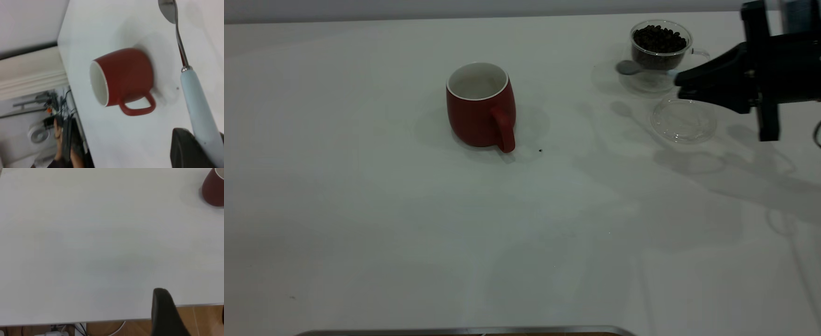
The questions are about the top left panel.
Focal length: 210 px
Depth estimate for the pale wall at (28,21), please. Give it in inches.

27.4 inches.

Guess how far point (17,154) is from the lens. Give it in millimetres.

2751 millimetres.

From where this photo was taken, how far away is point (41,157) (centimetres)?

286.8 centimetres.

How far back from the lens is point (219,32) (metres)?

0.230 metres.

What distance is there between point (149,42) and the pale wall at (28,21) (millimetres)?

503 millimetres.

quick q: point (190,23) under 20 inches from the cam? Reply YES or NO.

YES.

